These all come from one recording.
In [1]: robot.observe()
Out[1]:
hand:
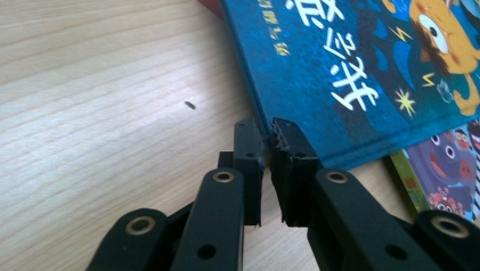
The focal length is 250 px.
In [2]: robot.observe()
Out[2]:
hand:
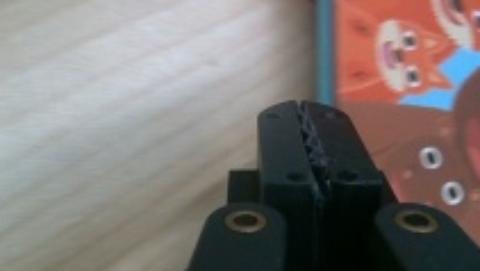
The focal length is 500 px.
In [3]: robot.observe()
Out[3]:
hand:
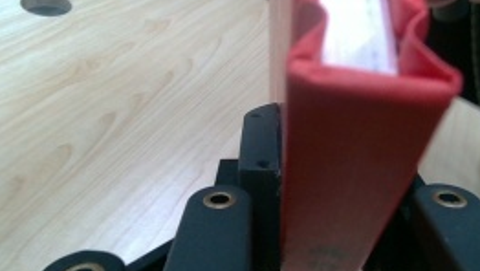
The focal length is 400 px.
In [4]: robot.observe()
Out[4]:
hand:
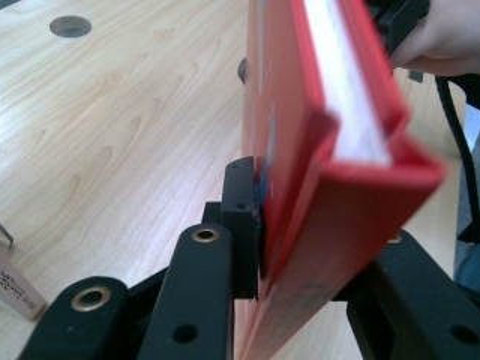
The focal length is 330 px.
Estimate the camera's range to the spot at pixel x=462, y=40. 24.8cm.
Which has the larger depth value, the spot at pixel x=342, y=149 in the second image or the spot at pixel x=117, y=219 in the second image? The spot at pixel x=117, y=219 in the second image.
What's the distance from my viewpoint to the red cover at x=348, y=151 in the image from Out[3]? 5.3cm.
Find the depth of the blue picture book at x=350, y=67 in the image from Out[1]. 13.4cm.
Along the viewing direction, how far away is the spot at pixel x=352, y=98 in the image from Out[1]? 12.7cm.
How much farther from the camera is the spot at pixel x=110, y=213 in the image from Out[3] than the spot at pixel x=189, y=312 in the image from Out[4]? 23.4cm.
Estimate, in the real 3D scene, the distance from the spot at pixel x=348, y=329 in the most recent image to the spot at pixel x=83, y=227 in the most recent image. 23.5cm.
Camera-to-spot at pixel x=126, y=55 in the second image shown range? 11.9cm.
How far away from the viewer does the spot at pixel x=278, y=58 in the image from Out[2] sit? 13.4cm.
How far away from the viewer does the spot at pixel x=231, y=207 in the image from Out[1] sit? 6.0cm.
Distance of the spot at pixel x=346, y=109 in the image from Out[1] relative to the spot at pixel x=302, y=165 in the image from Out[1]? 6.1cm.
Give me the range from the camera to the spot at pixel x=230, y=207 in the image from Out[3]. 7.3cm.
